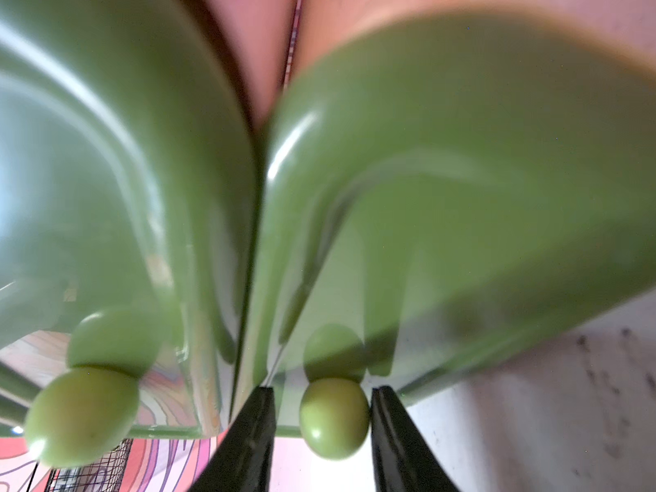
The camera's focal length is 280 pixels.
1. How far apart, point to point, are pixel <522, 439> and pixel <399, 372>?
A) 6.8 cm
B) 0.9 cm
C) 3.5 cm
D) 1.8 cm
C
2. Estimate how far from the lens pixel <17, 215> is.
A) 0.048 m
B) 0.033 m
A
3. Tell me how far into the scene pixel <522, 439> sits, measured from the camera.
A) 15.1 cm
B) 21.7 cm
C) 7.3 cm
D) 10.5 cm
C
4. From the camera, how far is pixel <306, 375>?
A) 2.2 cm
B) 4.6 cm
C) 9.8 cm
C
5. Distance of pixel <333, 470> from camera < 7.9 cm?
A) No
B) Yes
A
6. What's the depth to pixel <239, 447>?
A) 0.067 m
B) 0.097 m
A
